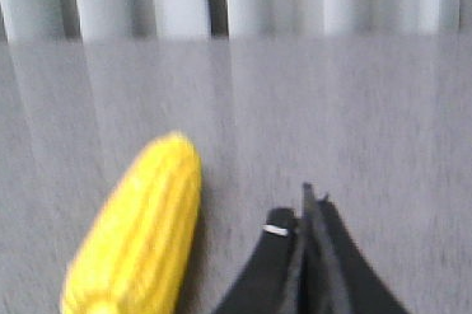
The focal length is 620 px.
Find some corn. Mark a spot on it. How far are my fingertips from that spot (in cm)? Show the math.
Where the fingertips would meet: pixel (309, 253), depth ≈ 11.7 cm
Corn: pixel (139, 242), depth ≈ 29.4 cm
Ahead = object depth - fingertip depth = 29.4 - 11.7 = 17.7 cm
Right of the fingertips ≈ -7.5 cm
Down from the fingertips ≈ 4.3 cm
Straight-line distance = √(ahead² + right² + down²) = √(17.7² + (-7.5)² + 4.3²) = 19.7 cm
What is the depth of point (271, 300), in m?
0.081
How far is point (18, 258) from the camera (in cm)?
35.9
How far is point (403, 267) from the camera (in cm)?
34.1
